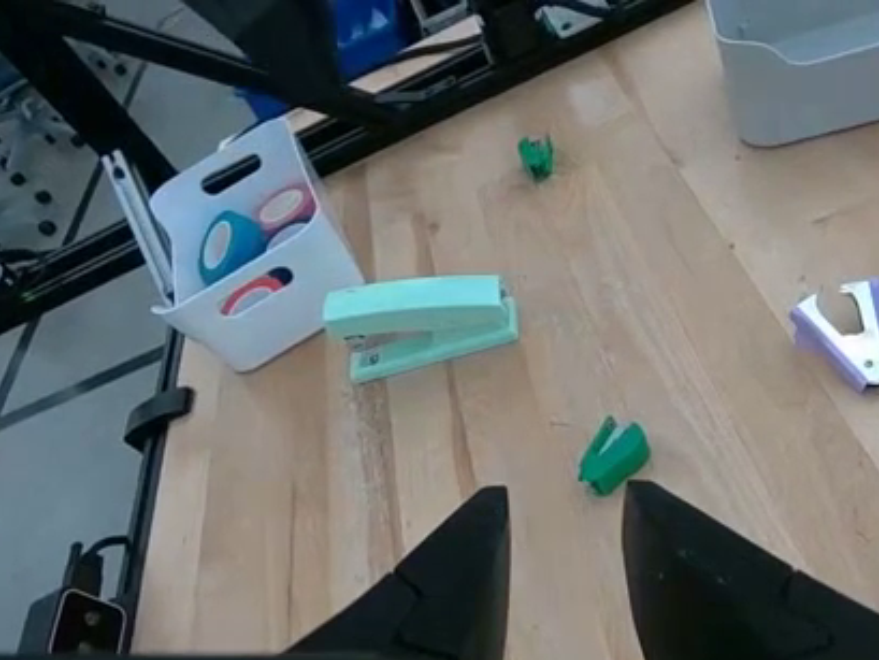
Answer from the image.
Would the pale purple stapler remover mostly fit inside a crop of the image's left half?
No.
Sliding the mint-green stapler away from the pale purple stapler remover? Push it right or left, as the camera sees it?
Left.
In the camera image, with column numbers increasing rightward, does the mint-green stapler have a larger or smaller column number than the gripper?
Smaller.
